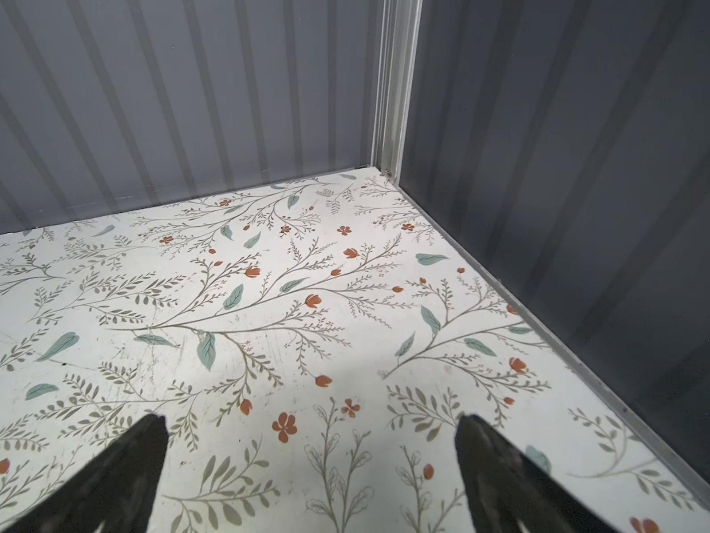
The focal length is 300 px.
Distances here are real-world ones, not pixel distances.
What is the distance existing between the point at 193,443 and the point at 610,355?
32.3 cm

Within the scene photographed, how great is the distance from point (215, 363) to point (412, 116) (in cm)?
39.9

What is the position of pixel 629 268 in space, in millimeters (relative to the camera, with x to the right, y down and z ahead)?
(195, 1, 248)

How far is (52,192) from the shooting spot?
1.130 feet

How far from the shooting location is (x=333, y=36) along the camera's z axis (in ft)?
1.26

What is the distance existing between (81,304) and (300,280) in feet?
0.70

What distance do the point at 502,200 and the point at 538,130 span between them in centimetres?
7.0

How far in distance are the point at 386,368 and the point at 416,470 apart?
6.3cm

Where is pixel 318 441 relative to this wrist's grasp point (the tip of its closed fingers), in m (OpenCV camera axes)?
(-0.009, 0.057, 0.098)

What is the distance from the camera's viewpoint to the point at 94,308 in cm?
25.2

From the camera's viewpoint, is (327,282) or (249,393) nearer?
(249,393)

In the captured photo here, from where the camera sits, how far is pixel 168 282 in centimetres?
28.1

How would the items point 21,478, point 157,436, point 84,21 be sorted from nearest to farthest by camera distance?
1. point 157,436
2. point 21,478
3. point 84,21

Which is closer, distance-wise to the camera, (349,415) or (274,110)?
(349,415)

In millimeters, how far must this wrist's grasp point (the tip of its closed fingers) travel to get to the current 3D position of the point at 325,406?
123

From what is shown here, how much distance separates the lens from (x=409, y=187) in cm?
49.5

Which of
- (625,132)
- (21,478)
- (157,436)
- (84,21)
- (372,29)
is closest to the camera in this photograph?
(157,436)

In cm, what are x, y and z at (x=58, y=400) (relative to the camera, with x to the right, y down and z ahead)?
(-21.9, 9.3, 19.3)

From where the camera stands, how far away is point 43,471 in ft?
0.54

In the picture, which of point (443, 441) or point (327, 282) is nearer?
point (443, 441)

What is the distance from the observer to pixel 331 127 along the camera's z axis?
454mm

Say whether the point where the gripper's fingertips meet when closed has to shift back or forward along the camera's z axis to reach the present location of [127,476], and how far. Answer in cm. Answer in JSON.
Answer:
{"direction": "back", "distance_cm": 2.7}

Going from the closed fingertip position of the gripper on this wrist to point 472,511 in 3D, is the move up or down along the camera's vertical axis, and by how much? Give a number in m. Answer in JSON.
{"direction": "down", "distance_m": 0.023}

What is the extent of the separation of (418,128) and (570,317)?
285mm

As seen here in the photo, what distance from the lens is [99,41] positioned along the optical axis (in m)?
0.29

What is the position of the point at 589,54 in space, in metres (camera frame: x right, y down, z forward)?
(0.164, -0.141, 0.236)

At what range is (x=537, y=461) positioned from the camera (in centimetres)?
19.8
